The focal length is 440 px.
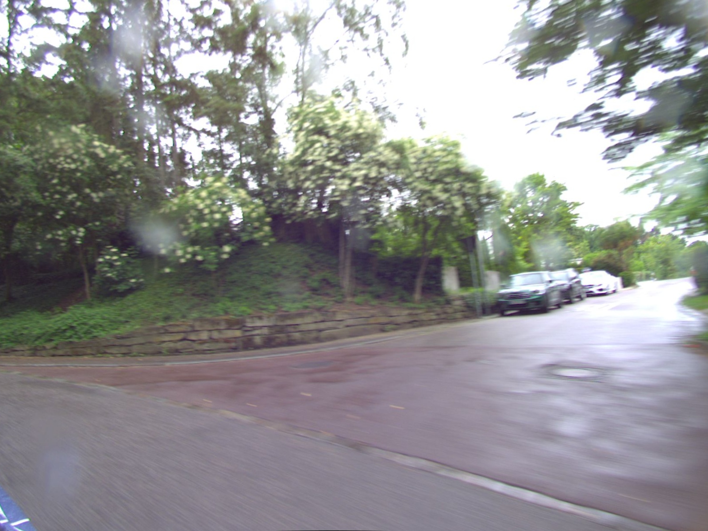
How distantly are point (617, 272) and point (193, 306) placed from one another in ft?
135

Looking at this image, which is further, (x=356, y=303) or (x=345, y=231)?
(x=345, y=231)

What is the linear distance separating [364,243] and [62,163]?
9.90 m

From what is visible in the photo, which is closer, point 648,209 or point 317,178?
point 317,178

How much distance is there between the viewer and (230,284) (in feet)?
42.4

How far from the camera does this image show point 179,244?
539 inches

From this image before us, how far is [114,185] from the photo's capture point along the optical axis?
16.3 m

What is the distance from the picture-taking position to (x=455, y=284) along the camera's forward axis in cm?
1963

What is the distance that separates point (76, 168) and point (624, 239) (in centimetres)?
4105

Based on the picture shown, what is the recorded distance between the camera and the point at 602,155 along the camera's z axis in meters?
8.02

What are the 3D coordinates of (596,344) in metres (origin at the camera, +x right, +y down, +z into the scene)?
(4.17, 1.31, 7.81)

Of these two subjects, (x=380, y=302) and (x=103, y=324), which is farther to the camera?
(x=380, y=302)

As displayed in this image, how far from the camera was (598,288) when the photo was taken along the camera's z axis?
24847 millimetres

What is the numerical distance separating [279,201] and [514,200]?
807 cm

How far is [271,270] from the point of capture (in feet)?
44.8

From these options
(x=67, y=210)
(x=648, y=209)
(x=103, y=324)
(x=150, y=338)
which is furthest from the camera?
(x=648, y=209)

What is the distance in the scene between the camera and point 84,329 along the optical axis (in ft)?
36.1

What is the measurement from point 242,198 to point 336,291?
4.09 metres

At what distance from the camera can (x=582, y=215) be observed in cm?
4629

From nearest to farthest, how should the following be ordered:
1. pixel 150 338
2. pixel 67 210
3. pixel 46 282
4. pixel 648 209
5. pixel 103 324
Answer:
pixel 150 338
pixel 103 324
pixel 67 210
pixel 648 209
pixel 46 282

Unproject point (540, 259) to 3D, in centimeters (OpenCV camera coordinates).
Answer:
(1148, -34, 2773)

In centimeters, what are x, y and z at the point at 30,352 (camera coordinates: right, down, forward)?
(-812, 213, 1073)

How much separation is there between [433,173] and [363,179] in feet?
10.2
